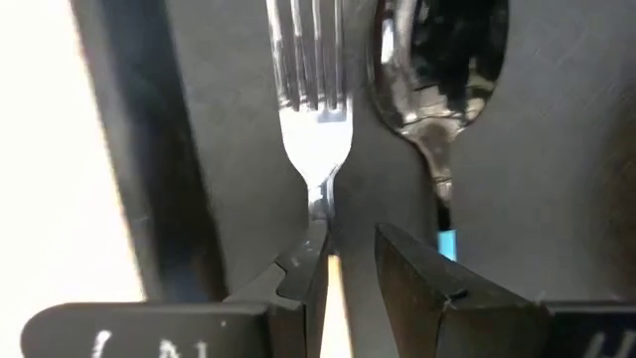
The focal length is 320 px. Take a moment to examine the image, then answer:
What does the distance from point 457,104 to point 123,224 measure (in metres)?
0.13

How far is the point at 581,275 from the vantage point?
11.5cm

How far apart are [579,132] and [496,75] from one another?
0.123 feet

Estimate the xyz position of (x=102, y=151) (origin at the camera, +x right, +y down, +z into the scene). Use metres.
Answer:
(-0.080, -0.011, 0.117)

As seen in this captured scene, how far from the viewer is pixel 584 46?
0.343 feet

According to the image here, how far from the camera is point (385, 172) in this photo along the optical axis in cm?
11.3

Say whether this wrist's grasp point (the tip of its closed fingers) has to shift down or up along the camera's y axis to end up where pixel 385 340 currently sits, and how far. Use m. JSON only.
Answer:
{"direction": "down", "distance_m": 0.041}

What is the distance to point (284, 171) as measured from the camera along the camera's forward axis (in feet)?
0.38

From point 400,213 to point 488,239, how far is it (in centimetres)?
3.3

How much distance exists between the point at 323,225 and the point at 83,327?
0.232ft

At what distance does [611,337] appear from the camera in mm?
36

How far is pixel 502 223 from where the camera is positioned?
0.11 m

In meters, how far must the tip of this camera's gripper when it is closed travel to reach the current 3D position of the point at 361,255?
0.01

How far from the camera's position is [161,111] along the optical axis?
4.41 inches

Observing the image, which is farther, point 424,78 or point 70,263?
point 70,263

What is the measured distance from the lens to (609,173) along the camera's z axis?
0.358 feet

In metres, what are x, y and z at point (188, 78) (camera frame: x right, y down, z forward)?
(-0.047, -0.037, 0.113)

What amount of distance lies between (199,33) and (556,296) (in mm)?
158

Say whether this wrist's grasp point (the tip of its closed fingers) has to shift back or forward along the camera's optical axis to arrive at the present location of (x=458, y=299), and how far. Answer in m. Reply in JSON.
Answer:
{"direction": "back", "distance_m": 0.053}

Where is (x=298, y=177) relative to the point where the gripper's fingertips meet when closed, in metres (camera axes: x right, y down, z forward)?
(-0.018, -0.021, 0.005)

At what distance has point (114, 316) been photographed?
35mm

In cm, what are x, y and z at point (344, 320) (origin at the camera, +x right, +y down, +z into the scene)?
(0.9, 5.2, 12.1)

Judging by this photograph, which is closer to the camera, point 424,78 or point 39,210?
point 424,78

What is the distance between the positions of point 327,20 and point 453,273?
0.277 feet
